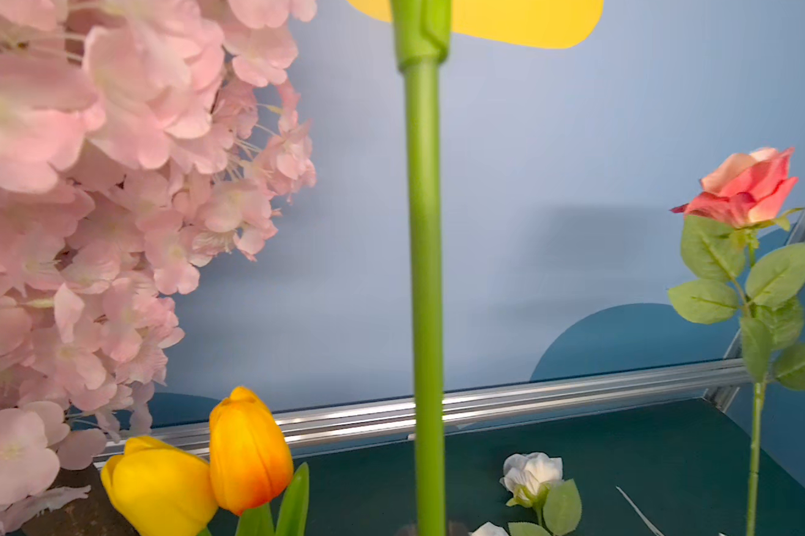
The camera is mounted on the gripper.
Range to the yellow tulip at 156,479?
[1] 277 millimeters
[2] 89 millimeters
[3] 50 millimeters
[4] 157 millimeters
4
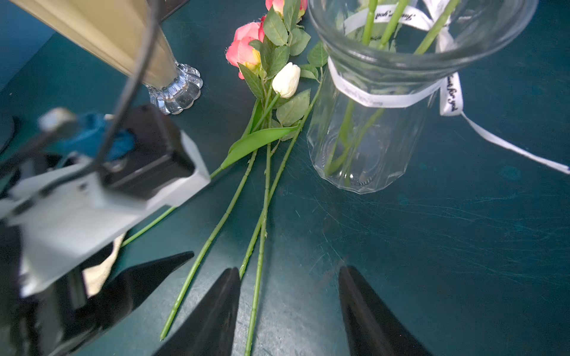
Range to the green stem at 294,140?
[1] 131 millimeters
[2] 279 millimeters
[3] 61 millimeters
2
